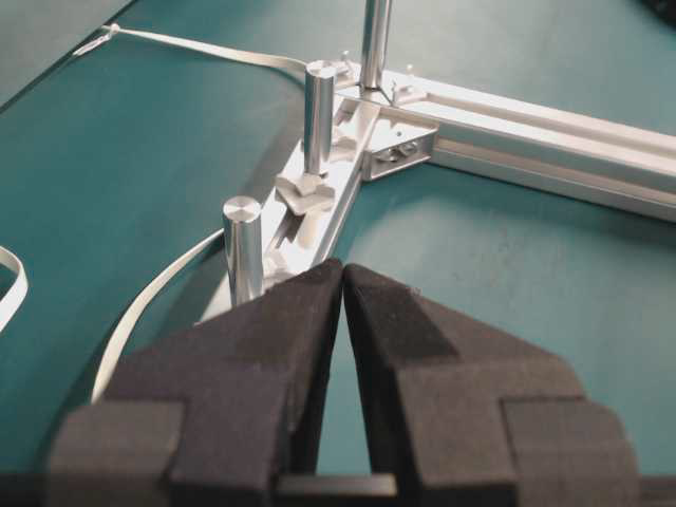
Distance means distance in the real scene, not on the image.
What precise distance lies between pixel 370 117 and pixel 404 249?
67mm

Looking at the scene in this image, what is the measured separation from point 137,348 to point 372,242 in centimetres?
11.2

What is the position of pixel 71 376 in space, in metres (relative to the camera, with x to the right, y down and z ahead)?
(-0.095, 0.047, 0.249)

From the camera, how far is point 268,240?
0.264 meters

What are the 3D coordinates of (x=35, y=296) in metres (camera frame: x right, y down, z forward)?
(-0.118, 0.019, 0.271)

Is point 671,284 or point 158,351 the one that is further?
point 671,284

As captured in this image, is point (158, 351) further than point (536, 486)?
Yes

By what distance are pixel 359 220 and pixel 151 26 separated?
19.6 centimetres

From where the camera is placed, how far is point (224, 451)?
8.9 cm

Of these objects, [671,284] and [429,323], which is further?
[671,284]

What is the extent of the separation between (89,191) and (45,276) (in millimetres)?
51

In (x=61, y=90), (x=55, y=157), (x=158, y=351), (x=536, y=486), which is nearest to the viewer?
(x=536, y=486)

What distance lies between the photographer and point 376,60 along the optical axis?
31.7 cm

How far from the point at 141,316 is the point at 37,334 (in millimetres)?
39

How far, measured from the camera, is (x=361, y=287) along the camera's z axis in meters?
0.136

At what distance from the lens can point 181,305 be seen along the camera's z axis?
273 millimetres

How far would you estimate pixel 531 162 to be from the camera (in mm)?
329

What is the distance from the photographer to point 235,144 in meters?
0.342

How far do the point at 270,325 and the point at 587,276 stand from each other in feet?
0.742

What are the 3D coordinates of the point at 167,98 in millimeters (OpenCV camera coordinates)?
(-86, -81, 363)

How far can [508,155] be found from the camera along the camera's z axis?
0.330m

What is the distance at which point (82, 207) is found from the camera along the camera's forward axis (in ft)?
1.002

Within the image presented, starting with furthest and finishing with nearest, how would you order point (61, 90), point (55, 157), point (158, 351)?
point (61, 90)
point (55, 157)
point (158, 351)
